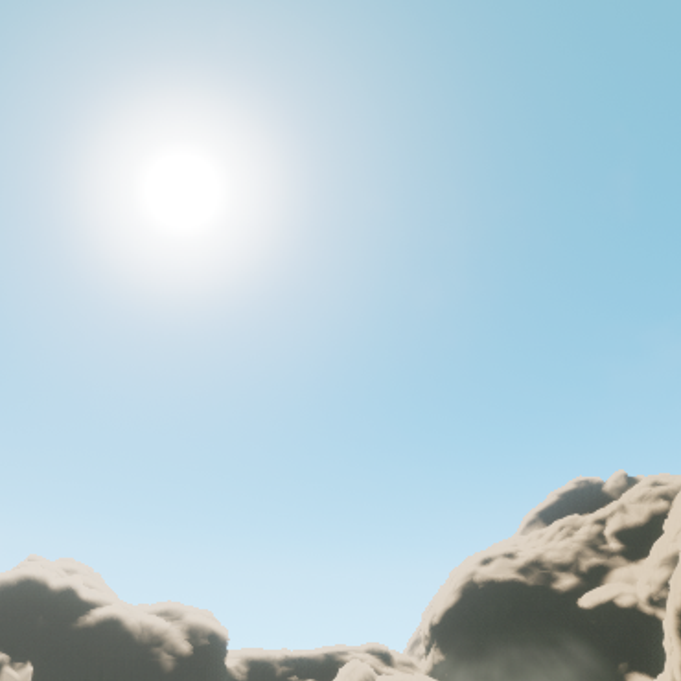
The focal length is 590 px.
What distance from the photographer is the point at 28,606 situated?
6886 centimetres

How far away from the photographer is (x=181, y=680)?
67.8m

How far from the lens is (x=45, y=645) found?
64.2 metres

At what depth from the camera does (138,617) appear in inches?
2958

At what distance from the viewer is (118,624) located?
7144cm

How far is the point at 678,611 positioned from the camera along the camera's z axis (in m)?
29.7

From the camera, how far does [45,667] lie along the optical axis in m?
61.0

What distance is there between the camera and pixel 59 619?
2716 inches
